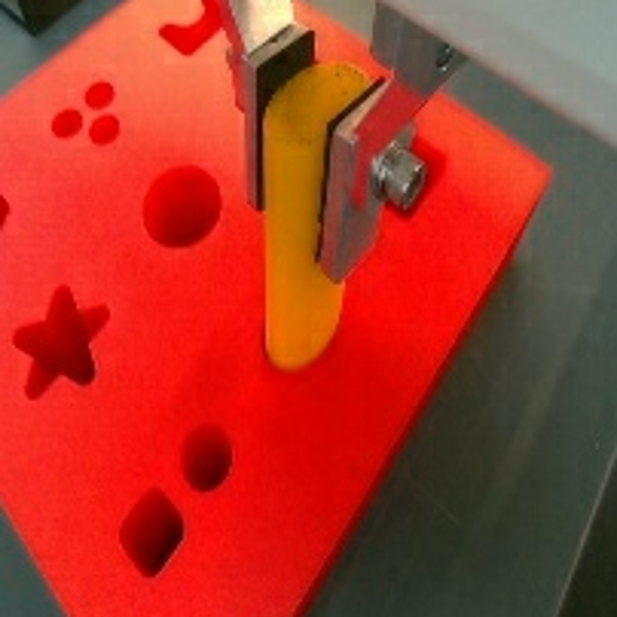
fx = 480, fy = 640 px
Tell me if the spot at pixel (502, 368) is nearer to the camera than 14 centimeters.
no
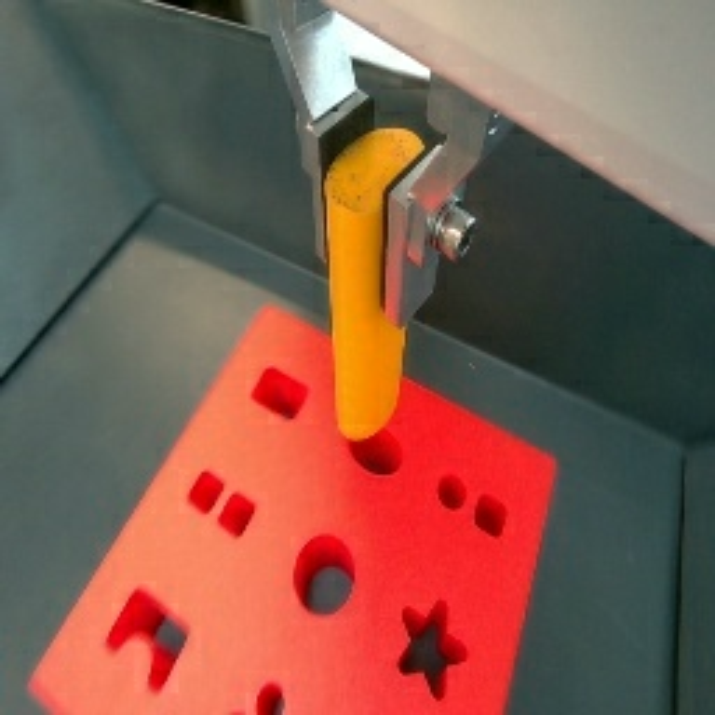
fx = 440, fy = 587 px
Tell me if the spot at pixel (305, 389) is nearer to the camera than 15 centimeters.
no
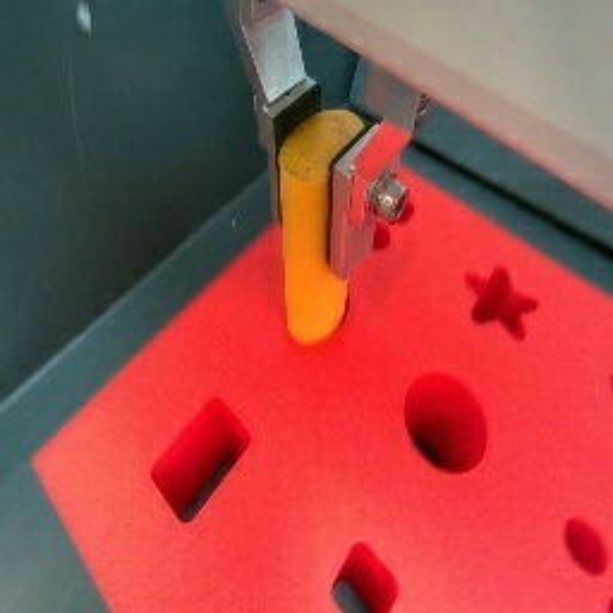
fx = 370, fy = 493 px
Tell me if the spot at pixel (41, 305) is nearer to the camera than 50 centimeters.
yes
